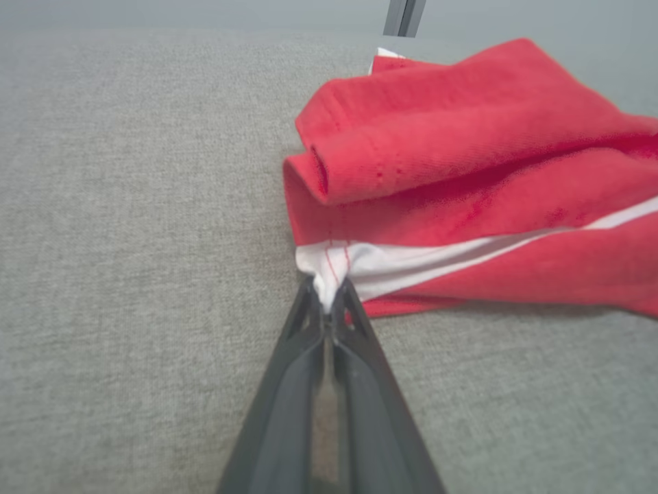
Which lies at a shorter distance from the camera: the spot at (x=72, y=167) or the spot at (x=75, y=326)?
spot at (x=75, y=326)
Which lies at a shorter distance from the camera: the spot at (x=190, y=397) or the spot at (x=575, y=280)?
spot at (x=190, y=397)
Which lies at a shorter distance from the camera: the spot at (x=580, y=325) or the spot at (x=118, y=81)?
spot at (x=580, y=325)
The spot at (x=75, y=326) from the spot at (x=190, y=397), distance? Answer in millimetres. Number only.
39
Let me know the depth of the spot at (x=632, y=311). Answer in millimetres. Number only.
120
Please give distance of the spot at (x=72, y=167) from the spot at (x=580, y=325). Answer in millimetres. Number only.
194
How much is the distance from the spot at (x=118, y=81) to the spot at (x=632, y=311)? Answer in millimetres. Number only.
256
